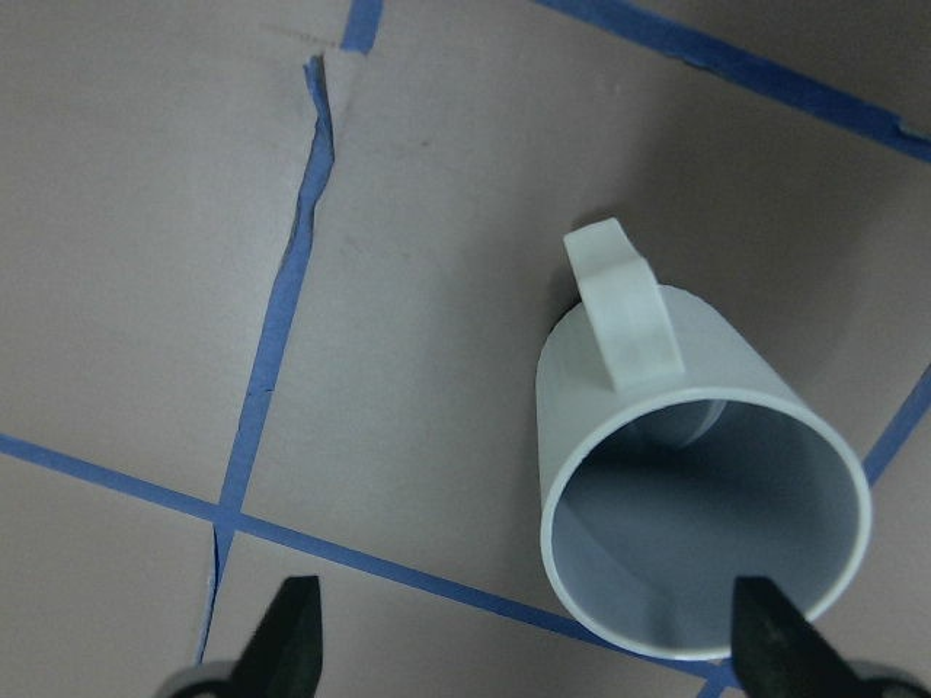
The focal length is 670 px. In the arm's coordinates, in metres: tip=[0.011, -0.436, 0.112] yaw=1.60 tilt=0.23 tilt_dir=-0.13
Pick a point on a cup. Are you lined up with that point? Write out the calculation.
Cup: pixel (690, 473)
Spot straight below the gripper: (512, 402)
Gap right in the image: about 0.066 m
Gap up in the image: about -0.021 m
Image right, in the arm's axes = (cos(yaw), sin(yaw)) = (cos(1.60), sin(1.60)) = (-0.029, 1.000)
Image up, in the arm's axes = (-sin(yaw), cos(yaw)) = (-1.000, -0.029)
Move = gap right * image right + gap up * image up = 0.066 * (-0.029, 1.000) + (-0.021) * (-1.000, -0.029) = (0.019, 0.067) m
Goal = tip + move = (0.011, -0.436) + (0.019, 0.067) = (0.030, -0.369) m
Distance to move = sqrt(0.019^2 + 0.067^2) = 0.070 m
Lined up (within 0.02 m)? 0.070 >= 0.02, so no
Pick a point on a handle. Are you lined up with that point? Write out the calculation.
Handle: pixel (616, 279)
Spot straight below the gripper: (512, 402)
Gap right in the image: about 0.024 m
Gap up in the image: about 0.068 m
Image right, in the arm's axes = (cos(yaw), sin(yaw)) = (cos(1.60), sin(1.60)) = (-0.029, 1.000)
Image up, in the arm's axes = (-sin(yaw), cos(yaw)) = (-1.000, -0.029)
Move = gap right * image right + gap up * image up = 0.024 * (-0.029, 1.000) + 0.068 * (-1.000, -0.029) = (-0.069, 0.022) m
Goal = tip + move = (0.011, -0.436) + (-0.069, 0.022) = (-0.058, -0.414) m
Distance to move = sqrt((-0.069)^2 + 0.022^2) = 0.072 m
Lined up (within 0.02 m)? 0.072 >= 0.02, so no
